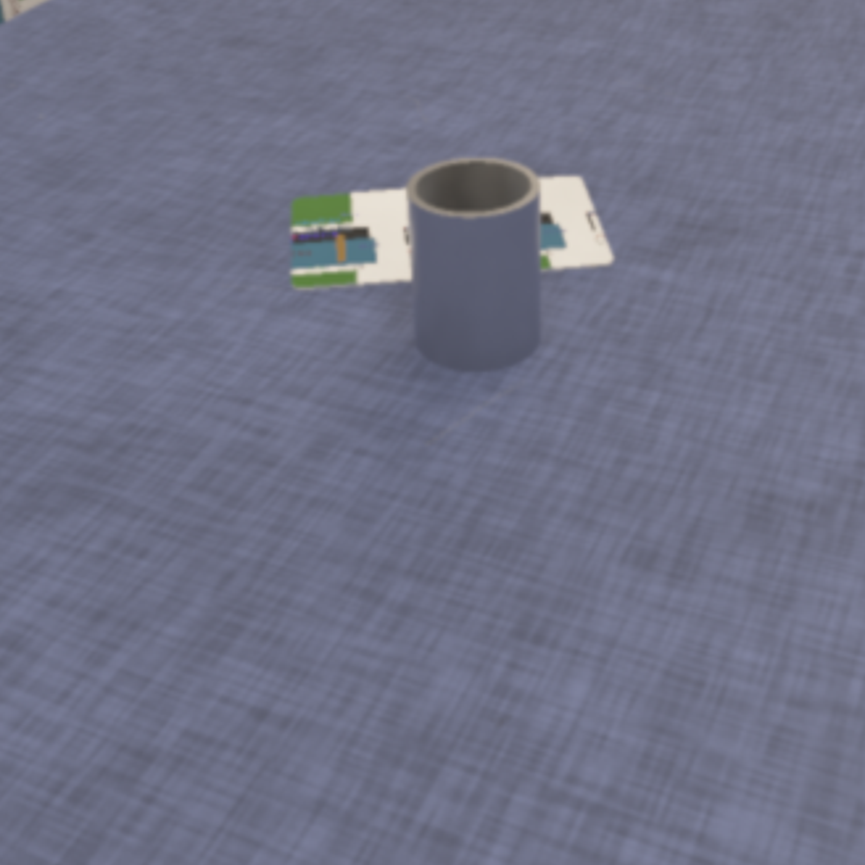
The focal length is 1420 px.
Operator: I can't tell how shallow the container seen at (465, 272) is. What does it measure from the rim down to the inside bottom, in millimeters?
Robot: 38 mm
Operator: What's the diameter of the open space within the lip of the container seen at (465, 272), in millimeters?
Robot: 27 mm
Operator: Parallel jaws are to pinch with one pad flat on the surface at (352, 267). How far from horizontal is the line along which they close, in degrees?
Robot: 90 deg
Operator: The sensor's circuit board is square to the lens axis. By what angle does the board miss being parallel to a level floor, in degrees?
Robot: 54 deg
